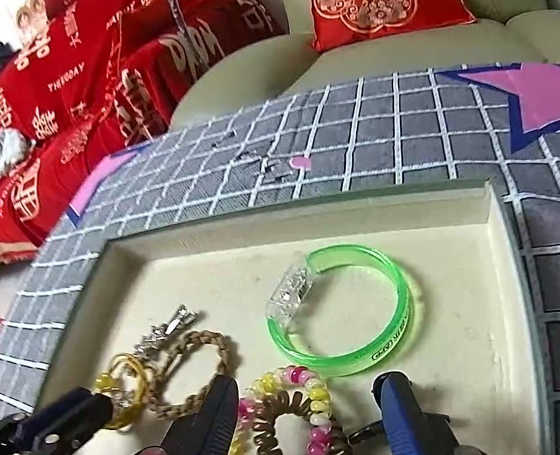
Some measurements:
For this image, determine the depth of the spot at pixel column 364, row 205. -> 215 millimetres
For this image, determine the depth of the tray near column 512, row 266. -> 145 millimetres
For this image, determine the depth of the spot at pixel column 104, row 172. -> 519 millimetres
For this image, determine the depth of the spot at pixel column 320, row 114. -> 365 millimetres
